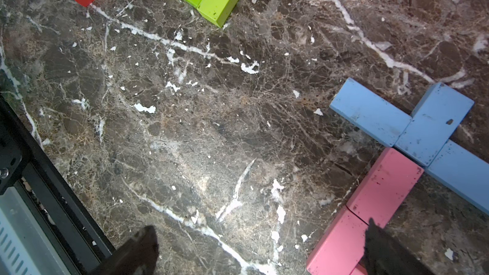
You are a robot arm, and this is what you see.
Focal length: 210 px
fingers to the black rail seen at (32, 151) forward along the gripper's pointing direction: 6.7 in
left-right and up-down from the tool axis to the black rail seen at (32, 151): 12.4 in to the left / 3.1 in down
